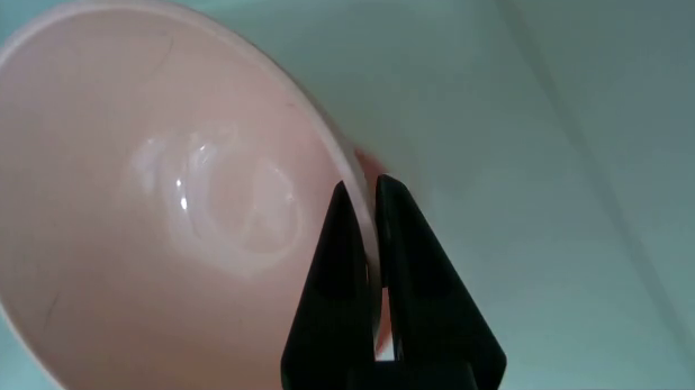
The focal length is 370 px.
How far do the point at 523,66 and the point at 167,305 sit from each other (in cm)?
23.3

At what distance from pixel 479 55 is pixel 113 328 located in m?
0.24

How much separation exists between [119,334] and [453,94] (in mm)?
214

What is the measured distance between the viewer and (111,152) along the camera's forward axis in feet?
0.50

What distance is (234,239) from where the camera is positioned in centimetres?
16.7

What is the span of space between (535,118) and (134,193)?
0.21 meters

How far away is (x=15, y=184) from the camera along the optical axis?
0.445ft

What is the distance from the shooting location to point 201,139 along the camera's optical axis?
155mm

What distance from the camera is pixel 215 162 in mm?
159

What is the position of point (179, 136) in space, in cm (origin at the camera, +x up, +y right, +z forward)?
(2.5, -7.2, 15.5)

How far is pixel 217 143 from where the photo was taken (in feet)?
0.51

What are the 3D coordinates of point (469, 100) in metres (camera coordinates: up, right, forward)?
(0.057, 0.073, 0.222)

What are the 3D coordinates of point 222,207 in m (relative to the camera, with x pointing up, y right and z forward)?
(-0.006, -0.057, 0.165)

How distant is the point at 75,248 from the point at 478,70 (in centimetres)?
23.0

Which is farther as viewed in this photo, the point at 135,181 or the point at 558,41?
the point at 558,41

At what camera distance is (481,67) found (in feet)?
0.74

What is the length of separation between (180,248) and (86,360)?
55 millimetres

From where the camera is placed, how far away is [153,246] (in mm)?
169

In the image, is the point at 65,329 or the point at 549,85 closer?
the point at 65,329

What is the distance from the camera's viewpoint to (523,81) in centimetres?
21.9

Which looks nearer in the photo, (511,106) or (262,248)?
(262,248)
